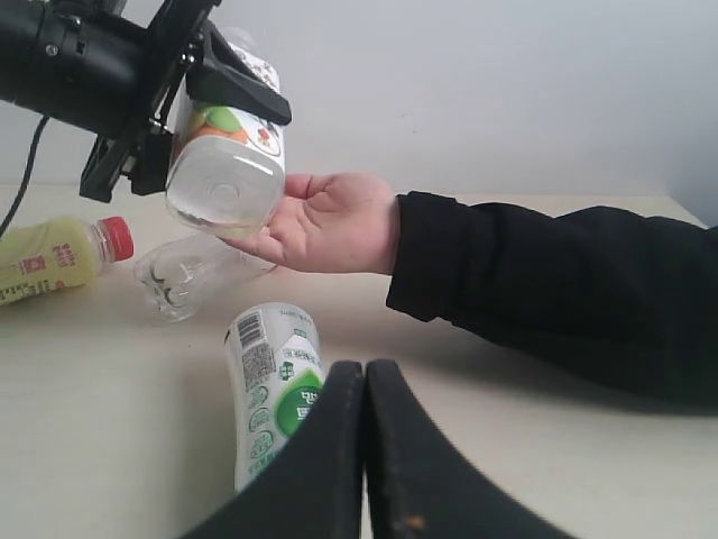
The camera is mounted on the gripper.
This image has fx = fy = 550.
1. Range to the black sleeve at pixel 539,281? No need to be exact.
Looks like 34cm.
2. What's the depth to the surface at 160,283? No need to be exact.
I'd estimate 43cm.
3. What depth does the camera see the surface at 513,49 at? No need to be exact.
62cm.
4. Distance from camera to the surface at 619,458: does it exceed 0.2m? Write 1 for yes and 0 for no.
1
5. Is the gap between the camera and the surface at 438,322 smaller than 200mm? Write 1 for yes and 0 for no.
0
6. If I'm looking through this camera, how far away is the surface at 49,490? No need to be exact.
It's about 32cm away.
